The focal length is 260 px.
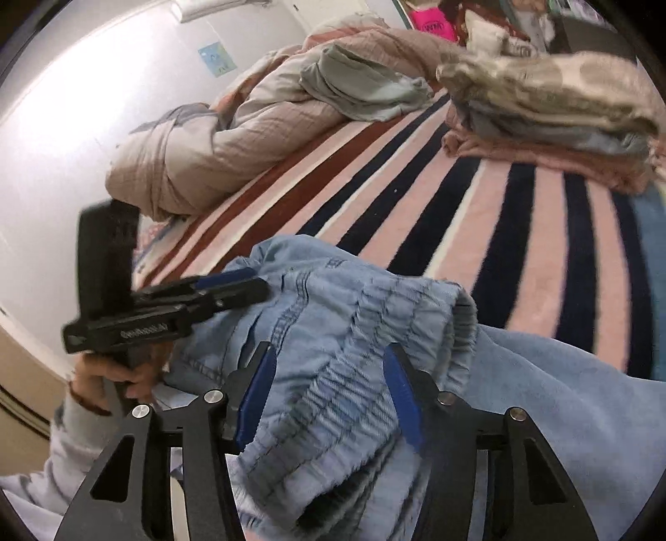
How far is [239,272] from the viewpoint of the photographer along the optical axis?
221 millimetres

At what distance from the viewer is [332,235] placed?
0.262 metres

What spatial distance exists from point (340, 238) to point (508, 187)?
0.183 m

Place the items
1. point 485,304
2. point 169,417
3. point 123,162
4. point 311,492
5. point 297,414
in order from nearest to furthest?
point 169,417 < point 311,492 < point 297,414 < point 485,304 < point 123,162

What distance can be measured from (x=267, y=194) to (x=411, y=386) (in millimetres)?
414

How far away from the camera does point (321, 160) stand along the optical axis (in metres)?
0.426

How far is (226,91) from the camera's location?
1.836 feet

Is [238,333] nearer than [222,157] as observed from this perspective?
Yes

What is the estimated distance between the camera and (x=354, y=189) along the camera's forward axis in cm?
30.7

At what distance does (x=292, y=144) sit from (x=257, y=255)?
382 millimetres

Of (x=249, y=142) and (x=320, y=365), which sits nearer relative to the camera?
(x=320, y=365)

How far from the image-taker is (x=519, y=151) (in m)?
0.200

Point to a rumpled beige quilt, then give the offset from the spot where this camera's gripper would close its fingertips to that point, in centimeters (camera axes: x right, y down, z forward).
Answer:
(217, 146), offset (-22.2, -31.4, 30.4)

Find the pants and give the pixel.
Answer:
(541, 400)

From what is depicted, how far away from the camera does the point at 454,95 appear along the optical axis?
206 millimetres

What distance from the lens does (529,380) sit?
0.272ft

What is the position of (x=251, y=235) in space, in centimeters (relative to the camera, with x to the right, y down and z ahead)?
(-10.4, -6.6, 34.4)

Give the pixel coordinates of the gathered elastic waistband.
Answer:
(375, 316)

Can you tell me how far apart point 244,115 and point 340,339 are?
0.638 metres

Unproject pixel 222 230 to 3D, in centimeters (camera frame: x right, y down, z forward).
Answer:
(-17.6, -8.9, 40.9)
